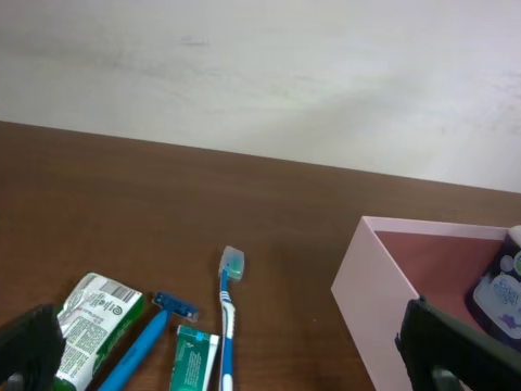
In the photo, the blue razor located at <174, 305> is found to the left of the gripper.
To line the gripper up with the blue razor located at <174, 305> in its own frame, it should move 0.051 meters left and 0.143 meters down.
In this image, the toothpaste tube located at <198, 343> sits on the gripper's left.
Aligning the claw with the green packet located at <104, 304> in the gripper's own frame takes 0.096 meters left and 0.116 meters down.
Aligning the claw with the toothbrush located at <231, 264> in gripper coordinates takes 0.003 meters left and 0.144 meters down.
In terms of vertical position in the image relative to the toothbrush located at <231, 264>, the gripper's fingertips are further down.
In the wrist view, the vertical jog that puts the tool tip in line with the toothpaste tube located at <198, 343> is 0.150 meters down.
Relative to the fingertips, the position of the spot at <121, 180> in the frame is higher.
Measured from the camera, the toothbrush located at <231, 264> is 0.353 meters away.
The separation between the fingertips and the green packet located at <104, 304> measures 0.198 meters.
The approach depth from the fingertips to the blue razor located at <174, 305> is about 0.157 meters.
